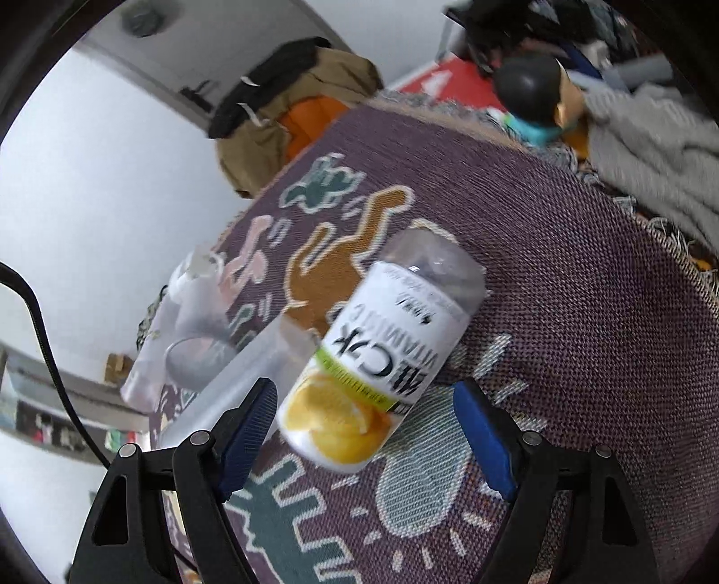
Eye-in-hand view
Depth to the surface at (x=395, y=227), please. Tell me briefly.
About 21.8 cm.

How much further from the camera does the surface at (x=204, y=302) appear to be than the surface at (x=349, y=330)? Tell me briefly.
Around 16.5 cm, I think.

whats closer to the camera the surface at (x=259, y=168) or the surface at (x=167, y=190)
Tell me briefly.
Closer: the surface at (x=259, y=168)

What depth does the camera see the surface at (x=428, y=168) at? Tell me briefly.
It's 21.9 cm away.

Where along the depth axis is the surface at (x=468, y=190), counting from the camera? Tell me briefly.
Maybe 18.8 cm.

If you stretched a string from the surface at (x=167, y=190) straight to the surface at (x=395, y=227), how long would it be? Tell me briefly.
Estimated: 163.6 cm.

